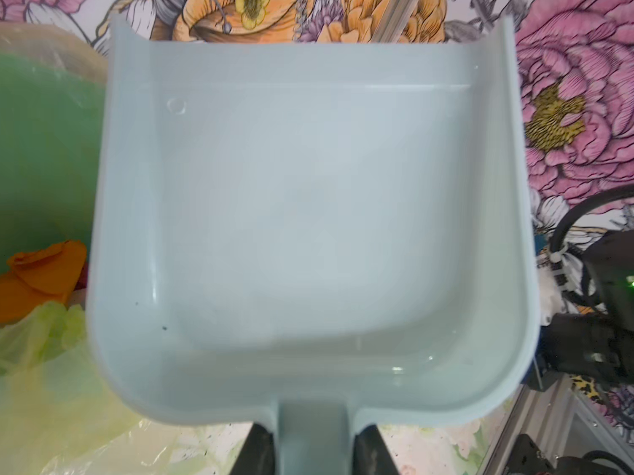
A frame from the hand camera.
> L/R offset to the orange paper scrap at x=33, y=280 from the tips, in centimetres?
29.3 cm to the left.
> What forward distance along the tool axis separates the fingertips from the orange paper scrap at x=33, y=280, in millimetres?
194 mm or so.
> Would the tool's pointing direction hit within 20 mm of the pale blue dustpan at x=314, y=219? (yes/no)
No.
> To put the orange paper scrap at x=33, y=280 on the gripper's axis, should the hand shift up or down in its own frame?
Go down.
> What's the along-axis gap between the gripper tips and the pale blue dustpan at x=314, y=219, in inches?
Approximately 1.4 in.
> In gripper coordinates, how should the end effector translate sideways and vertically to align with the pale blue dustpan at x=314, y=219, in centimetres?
It's 0.1 cm to the right and 4.8 cm up.
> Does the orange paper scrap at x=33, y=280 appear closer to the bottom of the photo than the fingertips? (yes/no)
No.
